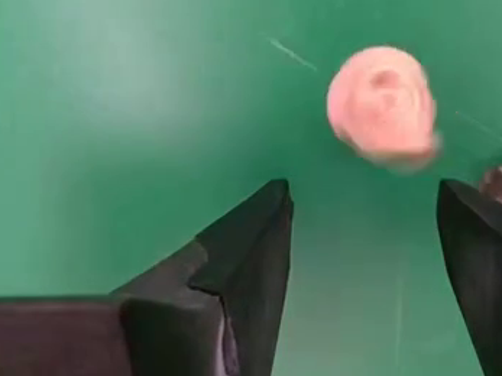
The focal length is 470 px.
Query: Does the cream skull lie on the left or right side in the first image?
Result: Right
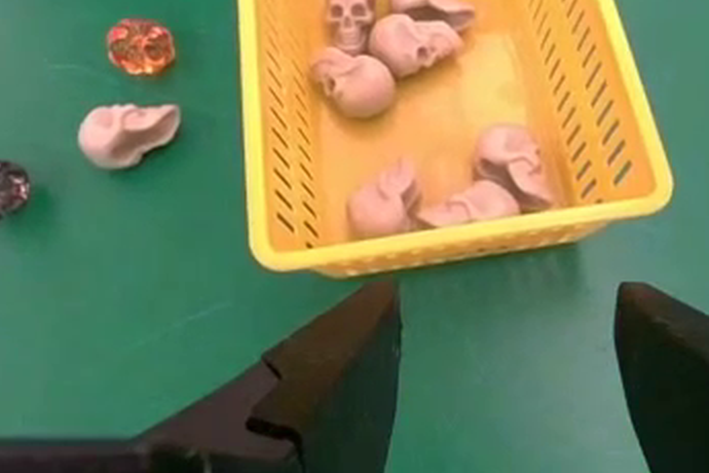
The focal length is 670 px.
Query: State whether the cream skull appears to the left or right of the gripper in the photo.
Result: Left
